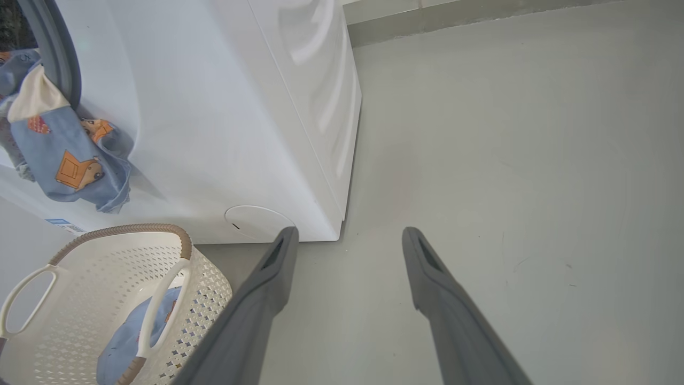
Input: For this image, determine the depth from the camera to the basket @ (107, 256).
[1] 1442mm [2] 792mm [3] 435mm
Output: 3
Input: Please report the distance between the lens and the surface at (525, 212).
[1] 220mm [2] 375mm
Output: 2
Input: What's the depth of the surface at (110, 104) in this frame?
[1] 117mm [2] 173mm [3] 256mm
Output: 3
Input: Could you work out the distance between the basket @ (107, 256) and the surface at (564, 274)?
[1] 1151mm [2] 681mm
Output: 2
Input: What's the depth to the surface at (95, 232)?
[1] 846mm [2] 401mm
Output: 2
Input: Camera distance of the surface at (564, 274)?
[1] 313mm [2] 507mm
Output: 1
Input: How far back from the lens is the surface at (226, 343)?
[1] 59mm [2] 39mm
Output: 1
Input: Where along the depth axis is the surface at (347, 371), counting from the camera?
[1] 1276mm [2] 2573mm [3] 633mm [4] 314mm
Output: 4
